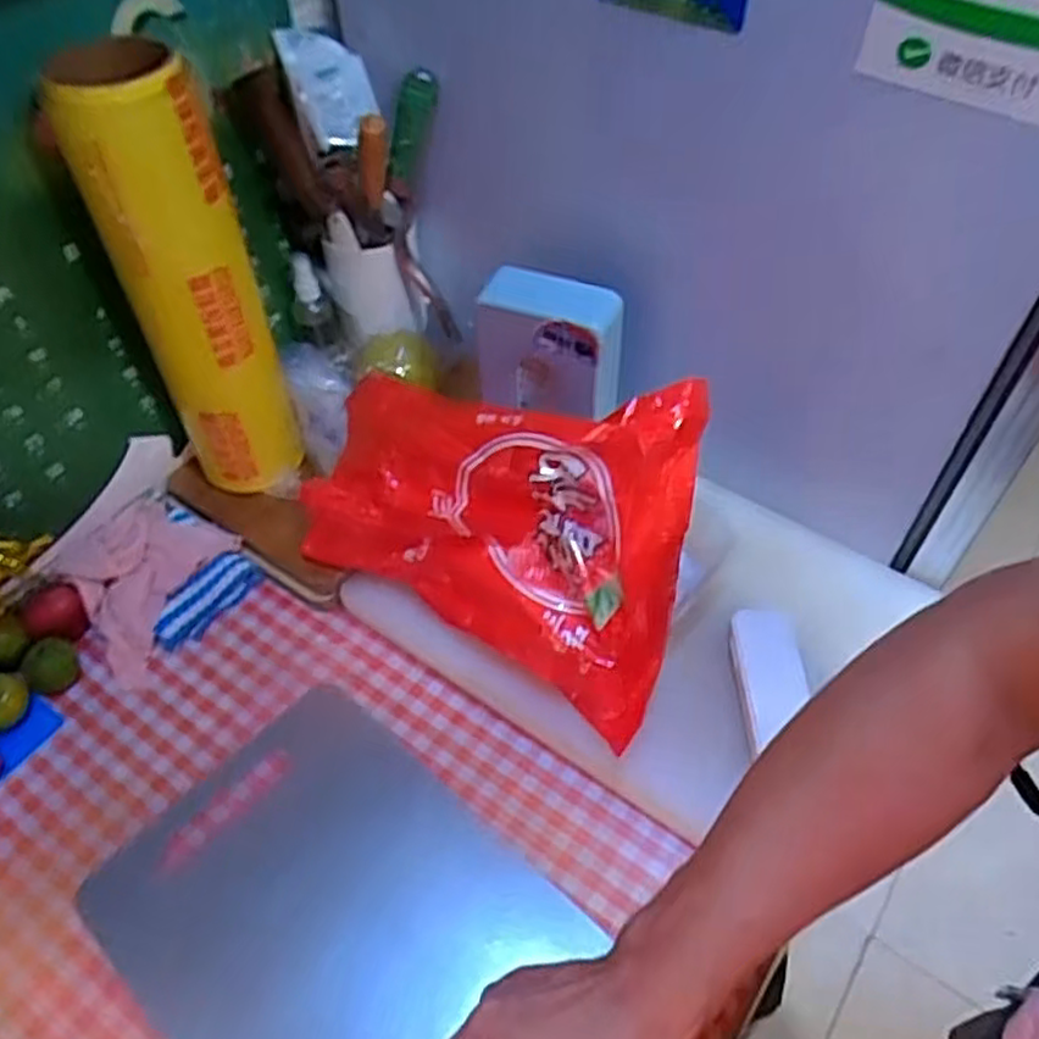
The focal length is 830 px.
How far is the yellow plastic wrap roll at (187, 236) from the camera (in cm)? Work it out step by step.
Opposite edges: (96, 40), (277, 490)
Actual size ~ 38.3 cm
Size in pixels = sqrt((277 - 96)**2 + (490 - 40)**2) = 485 px
Depth = focal length * actual size / size in pixels = 830 * 38.3 / 485 = 65.5 cm
